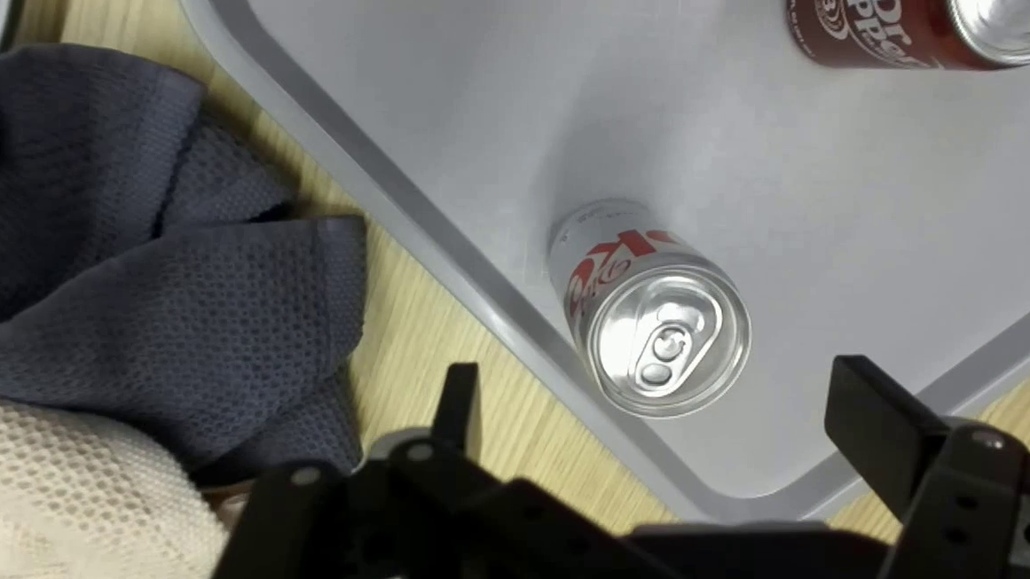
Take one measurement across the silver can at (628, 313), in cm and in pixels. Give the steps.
Actual size ≈ 5.2 cm
Endpoints: (574, 342), (718, 267)
Size in the image = √((718 - 574)² + (342 - 267)²) = 162 px
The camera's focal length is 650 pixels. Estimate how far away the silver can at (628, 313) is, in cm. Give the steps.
Distance from the camera = focal length × actual size / size in the image = 650 × 5.2 / 162 = 20.9 cm
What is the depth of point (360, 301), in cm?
29.0
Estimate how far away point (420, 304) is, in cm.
31.0
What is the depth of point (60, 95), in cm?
24.9
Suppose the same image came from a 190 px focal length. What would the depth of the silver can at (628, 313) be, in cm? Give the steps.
Distance from the camera = focal length × actual size / size in the image = 190 × 5.2 / 162 = 6.1 cm
